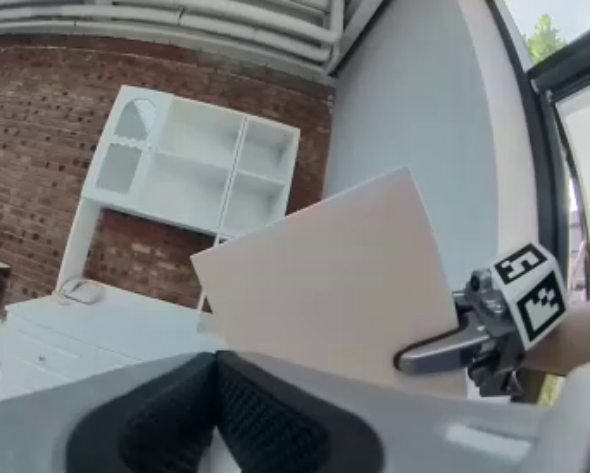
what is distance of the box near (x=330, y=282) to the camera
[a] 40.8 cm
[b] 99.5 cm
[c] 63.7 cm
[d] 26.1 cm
d
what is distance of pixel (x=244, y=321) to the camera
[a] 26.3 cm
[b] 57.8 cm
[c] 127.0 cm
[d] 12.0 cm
a
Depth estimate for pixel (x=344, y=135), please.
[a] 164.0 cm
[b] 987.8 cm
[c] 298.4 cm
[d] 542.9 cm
a
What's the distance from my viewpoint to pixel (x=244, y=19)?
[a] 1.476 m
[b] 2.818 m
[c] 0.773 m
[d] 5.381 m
a
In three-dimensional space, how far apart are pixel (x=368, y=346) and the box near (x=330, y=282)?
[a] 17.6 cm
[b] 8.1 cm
b
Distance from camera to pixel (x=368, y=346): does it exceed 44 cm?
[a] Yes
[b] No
b
